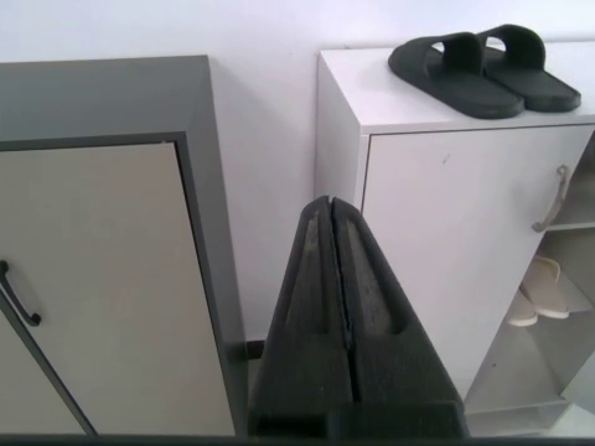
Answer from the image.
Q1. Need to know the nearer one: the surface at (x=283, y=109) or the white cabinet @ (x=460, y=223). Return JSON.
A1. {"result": "white cabinet @ (x=460, y=223)"}

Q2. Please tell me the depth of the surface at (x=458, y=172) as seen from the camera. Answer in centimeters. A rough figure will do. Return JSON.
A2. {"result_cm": 49}

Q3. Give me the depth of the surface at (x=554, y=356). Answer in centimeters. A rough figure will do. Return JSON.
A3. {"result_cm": 89}

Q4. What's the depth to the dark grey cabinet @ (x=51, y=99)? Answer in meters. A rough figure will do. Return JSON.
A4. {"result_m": 0.50}

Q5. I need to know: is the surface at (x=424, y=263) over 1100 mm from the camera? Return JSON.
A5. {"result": false}

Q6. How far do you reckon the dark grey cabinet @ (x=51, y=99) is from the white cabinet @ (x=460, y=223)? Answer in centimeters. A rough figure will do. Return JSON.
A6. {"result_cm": 54}

